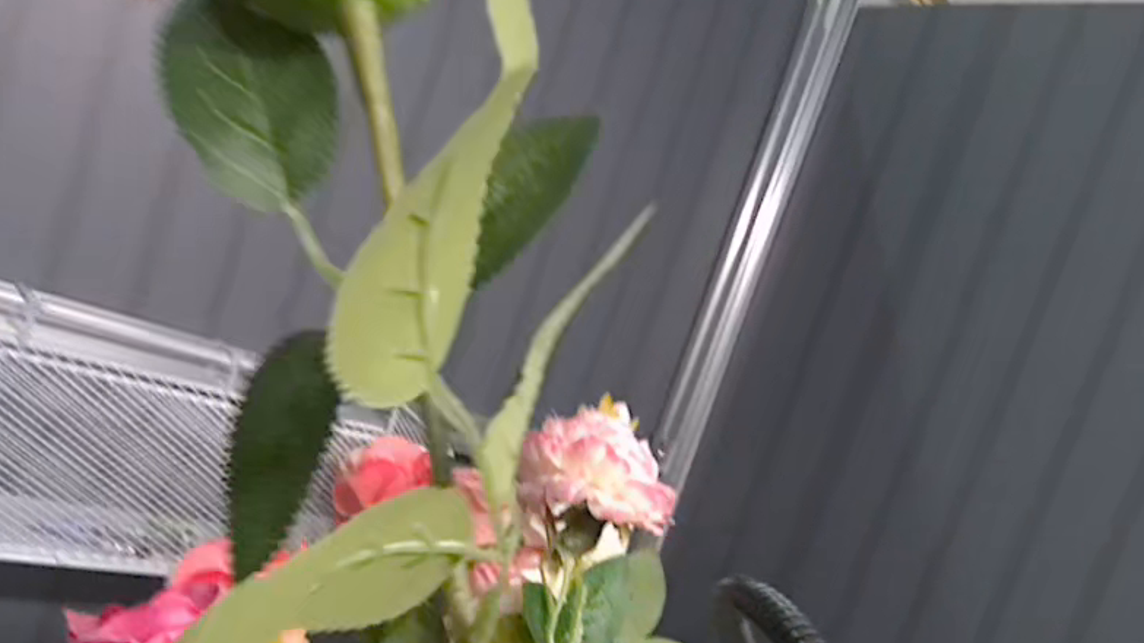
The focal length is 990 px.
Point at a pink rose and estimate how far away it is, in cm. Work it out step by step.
Position in the image: (590, 469)
Edges: (592, 514), (612, 401)
Span in the image = √((612 - 592)² + (514 - 401)²) = 115 px
Real span ≈ 5.1 cm
Distance = focal length · real span / span in the image = 990 · 5.1 / 115 = 43.9 cm
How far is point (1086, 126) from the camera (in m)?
0.788
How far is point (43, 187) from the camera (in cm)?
60.0
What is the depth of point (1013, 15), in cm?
84.1
